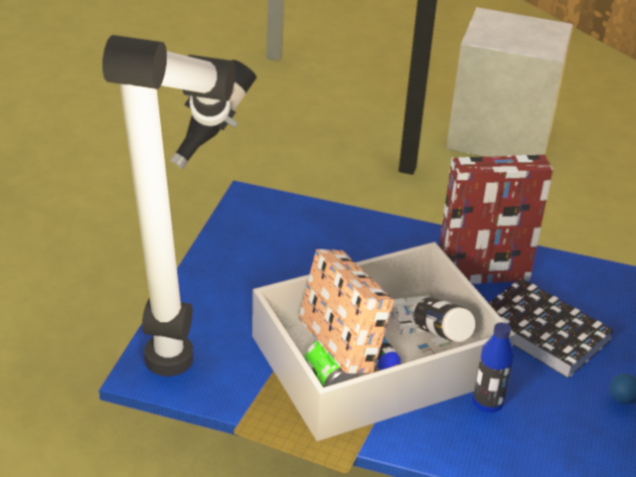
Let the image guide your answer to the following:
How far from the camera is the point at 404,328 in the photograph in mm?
2262

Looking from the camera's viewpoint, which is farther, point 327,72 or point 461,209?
point 327,72

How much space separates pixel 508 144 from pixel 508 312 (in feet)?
5.678

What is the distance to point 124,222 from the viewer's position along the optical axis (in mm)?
3595

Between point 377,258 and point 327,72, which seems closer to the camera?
point 377,258

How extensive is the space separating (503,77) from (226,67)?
203.8 cm

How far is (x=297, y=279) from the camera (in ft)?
7.240

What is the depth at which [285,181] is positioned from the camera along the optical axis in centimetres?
381.8

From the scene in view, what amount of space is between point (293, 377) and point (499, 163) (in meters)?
0.599

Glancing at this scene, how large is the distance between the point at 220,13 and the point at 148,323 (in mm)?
2896

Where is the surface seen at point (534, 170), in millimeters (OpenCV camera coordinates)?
(426, -134, 2250)

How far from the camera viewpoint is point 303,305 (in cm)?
218.1

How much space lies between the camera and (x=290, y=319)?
225.6 centimetres

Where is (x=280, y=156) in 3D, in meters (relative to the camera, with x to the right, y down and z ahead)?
(-0.129, -0.283, 3.935)

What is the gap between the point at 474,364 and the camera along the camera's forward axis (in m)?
2.110

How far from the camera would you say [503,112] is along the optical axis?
387.2cm

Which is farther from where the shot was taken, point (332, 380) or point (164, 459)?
point (164, 459)
